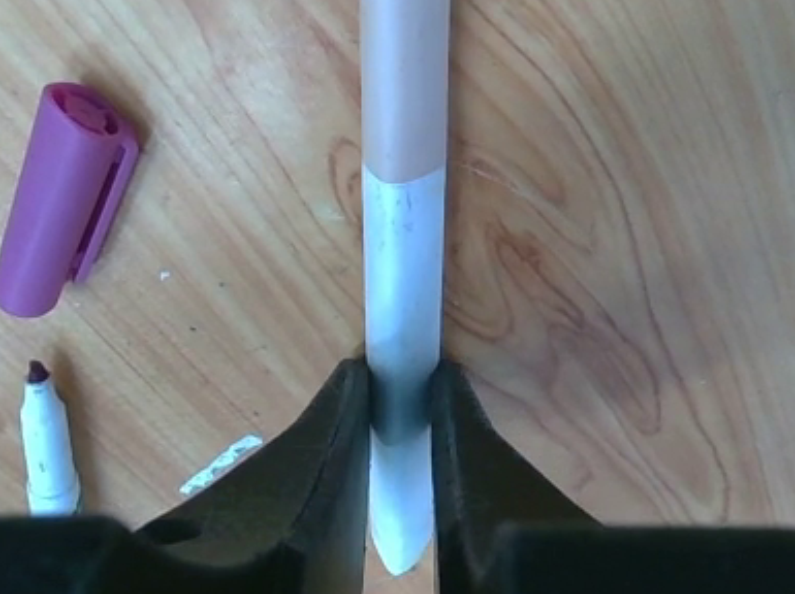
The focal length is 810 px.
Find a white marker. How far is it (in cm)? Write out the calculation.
Pixel: (405, 252)
Edge pixels: (364, 259), (442, 259)
Span in pixels = 442 - 364 = 78 px
Real span ≈ 1.2 cm
Depth = focal length · real span / span in pixels = 810 · 1.2 / 78 = 12.5 cm
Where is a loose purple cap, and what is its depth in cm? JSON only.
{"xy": [62, 196], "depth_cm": 12.1}
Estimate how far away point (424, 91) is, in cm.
11.0
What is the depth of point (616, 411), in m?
0.154
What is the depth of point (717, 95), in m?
0.118
